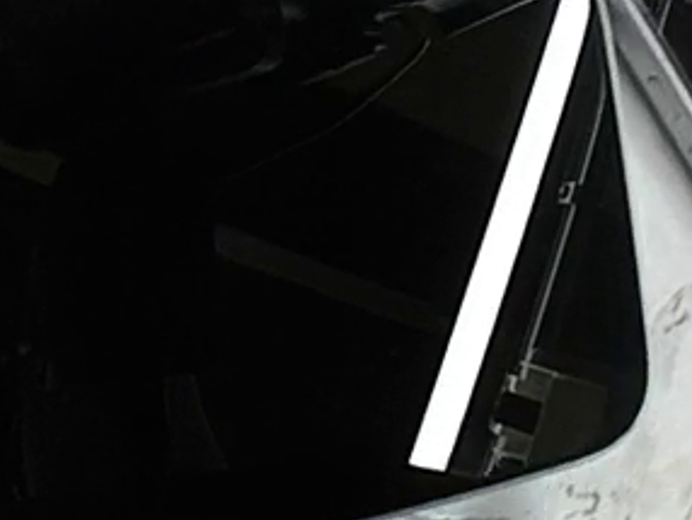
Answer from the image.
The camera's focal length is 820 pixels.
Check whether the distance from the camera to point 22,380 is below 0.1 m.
Yep
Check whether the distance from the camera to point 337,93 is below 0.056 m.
Nope
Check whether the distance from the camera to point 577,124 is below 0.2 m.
Yep
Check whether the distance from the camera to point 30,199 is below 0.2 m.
Yep
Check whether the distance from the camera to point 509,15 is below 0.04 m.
Nope
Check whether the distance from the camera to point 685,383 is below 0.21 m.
Yep
